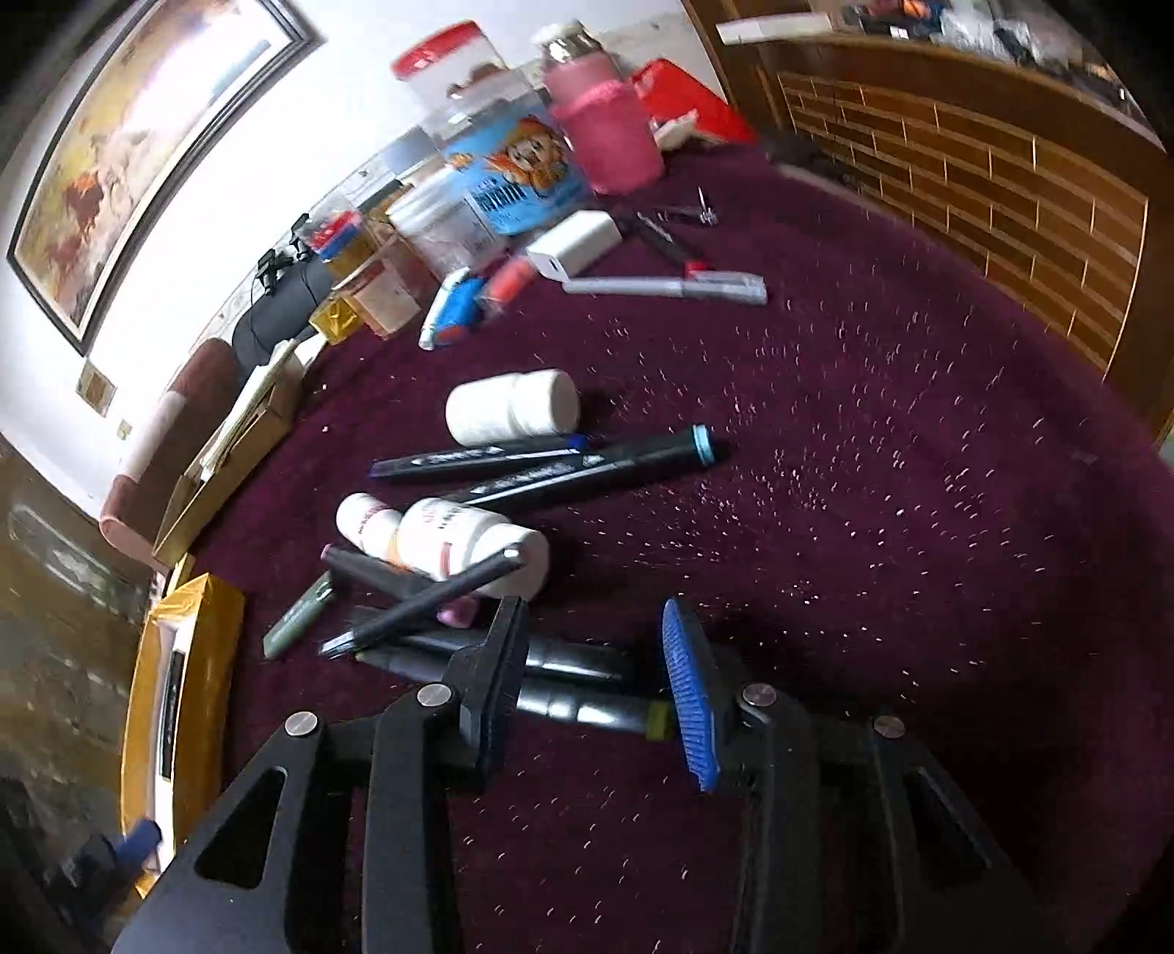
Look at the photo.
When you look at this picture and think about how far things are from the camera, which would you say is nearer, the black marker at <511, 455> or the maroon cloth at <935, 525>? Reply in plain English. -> In this photo, of the black marker at <511, 455> and the maroon cloth at <935, 525>, the one closer to the camera is the maroon cloth.
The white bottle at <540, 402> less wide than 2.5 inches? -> Yes.
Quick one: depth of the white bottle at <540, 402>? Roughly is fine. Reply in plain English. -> The white bottle at <540, 402> has a depth from the camera of 8 inches.
